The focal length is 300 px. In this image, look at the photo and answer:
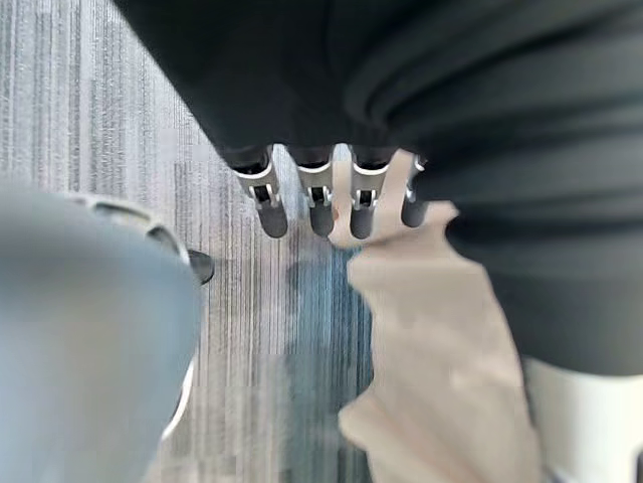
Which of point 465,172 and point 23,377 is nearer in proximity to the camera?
point 465,172

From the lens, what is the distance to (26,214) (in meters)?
0.13

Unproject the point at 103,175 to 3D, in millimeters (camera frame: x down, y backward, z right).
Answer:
(-119, -484, -358)

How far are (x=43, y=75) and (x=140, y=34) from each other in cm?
60.9

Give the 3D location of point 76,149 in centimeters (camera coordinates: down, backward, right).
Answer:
(-15.8, -47.4, -39.4)

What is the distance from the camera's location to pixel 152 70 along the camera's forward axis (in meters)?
0.50

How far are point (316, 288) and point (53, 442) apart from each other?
463 millimetres

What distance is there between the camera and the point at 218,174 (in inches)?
20.84

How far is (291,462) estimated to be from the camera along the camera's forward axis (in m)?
0.56

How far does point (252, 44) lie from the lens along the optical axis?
61 millimetres

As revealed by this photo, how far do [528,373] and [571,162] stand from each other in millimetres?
61

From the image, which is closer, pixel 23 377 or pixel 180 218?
pixel 23 377

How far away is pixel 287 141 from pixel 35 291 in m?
0.12

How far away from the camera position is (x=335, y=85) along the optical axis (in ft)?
0.22

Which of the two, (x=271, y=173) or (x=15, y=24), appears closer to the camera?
(x=271, y=173)

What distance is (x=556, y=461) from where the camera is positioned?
87 mm

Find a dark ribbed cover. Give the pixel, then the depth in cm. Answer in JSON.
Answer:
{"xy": [522, 151], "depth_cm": 5.5}

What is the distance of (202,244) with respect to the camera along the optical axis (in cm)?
52.3
